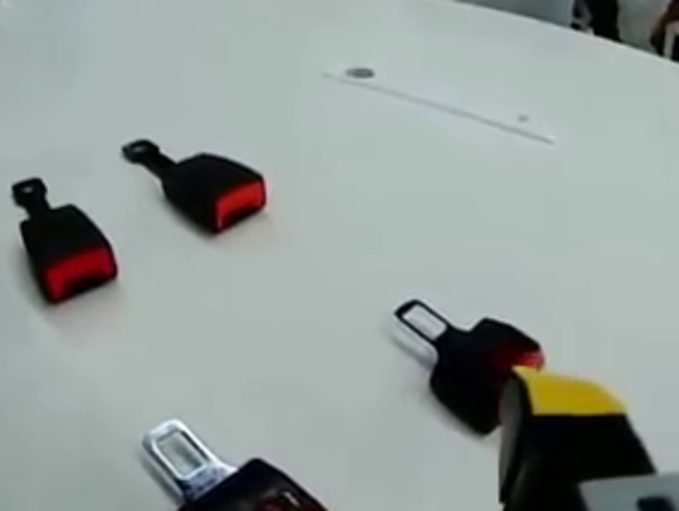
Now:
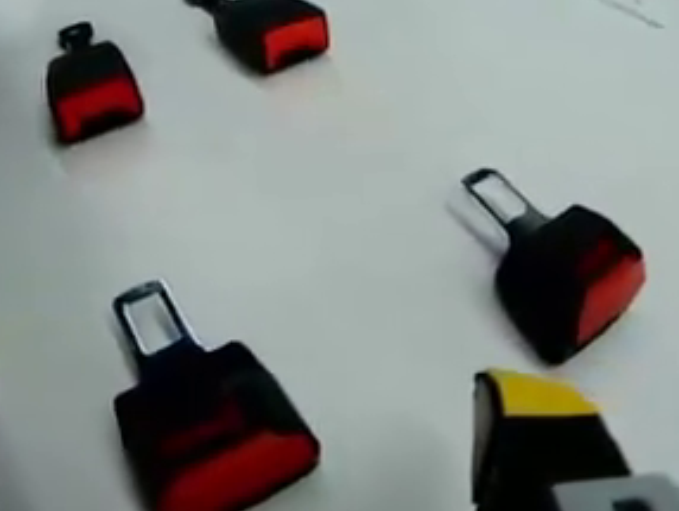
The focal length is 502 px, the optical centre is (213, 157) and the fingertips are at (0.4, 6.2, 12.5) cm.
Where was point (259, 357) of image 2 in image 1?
[278, 467]
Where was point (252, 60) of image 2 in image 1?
[201, 219]
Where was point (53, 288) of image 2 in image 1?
[76, 435]
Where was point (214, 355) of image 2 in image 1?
[241, 471]
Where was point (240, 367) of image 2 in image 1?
[268, 476]
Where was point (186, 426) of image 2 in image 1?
out of view
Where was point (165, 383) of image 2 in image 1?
[215, 497]
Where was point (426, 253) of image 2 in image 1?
[370, 372]
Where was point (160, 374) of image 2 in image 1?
[200, 492]
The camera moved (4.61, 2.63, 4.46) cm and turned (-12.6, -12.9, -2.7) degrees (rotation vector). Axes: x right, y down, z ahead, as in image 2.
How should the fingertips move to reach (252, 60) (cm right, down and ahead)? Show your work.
Same point in image 1: (201, 219)
Lens distortion: small
Corrected for the turn = (201, 219) rotated by (12.6, 12.9, 2.7) degrees = (315, 110)
Shift in x = 315 − 252 = 63 px
Pixels from centre = 315 − 213 = 102 px
Depth = (focal length × move right − pixels from centre × move ahead) ÷ shift = (502 × 4.61 − 102 × 4.46) ÷ 63 = (2314.22 − 454.92) ÷ 63 = 1859.3 ÷ 63 = 29.5 cm
Right of the camera = (x − centre x) × depth ÷ focal length = (252 − 213) × 29.5 ÷ 502 = 2.3 cm
Down from the camera = (y − centre y) × depth ÷ focal length = (60 − 157) × 29.5 ÷ 502 = -5.7 cm
From the fingertips = (right, down, depth) − fingertips = (2.3, -5.7, 29.5) − (0.4, 6.2, 12.5) = (1.9, -11.9, 17.0) cm
Between the fingers? no
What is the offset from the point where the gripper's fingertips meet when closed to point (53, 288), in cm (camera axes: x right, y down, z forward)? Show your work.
Same point in image 1: (76, 435)
Lens distortion: too large to triangulate
Depth by eye ≈ 19.3 cm
Right of the camera ≈ -6.5 cm
Down from the camera ≈ 5.4 cm
From the fingertips = (right, down, depth) − fingertips = (-6.5, 5.4, 19.3) − (0.4, 6.2, 12.5) = (-6.9, -0.8, 6.8) cm
Between the fingers? no
